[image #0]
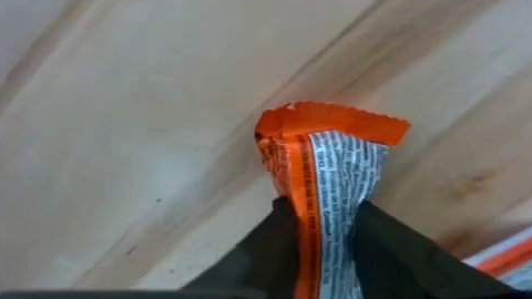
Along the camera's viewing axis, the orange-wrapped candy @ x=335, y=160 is 3.6 inches out.
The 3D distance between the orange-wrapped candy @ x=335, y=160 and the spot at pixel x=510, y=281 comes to 2.9 inches.
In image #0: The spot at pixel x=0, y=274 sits 5.5 inches from the camera.
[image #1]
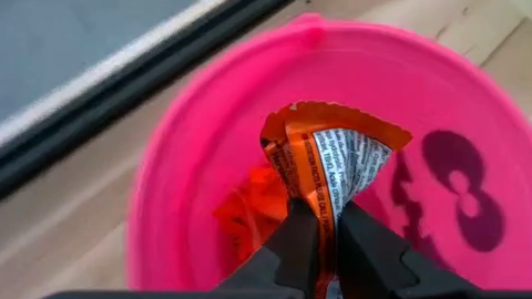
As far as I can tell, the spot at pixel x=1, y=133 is 8.6 inches from the camera.
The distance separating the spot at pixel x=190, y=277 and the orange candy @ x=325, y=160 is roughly 3.2 inches.
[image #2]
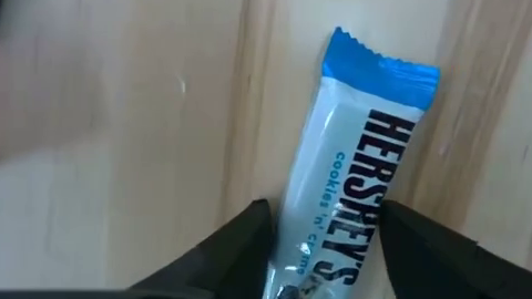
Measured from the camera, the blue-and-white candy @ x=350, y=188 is 3.4 inches away.
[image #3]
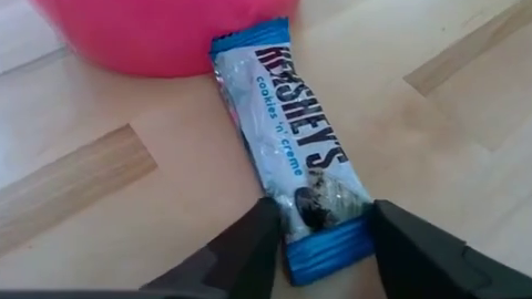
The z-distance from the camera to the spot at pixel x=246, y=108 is 4.6 inches.
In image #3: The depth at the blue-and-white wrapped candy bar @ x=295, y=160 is 4.2 inches.
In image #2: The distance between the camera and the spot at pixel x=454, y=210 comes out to 3.7 inches.
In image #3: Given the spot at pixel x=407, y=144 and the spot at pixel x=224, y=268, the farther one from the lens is the spot at pixel x=407, y=144.
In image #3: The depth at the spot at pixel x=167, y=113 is 5.1 inches.
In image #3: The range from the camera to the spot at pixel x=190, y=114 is 5.1 inches.
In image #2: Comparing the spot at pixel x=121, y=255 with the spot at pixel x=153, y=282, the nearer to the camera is the spot at pixel x=153, y=282.
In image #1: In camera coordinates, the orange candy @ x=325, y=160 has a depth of 3.7 inches.
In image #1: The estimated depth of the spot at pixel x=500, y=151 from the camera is 5.3 inches.
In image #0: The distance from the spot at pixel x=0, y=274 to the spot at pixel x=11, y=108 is 2.7 inches.
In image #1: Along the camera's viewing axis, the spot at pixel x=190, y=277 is 5.6 inches out.
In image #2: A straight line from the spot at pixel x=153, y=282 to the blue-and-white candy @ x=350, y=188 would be 1.9 inches long.
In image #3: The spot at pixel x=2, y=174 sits 4.7 inches from the camera.
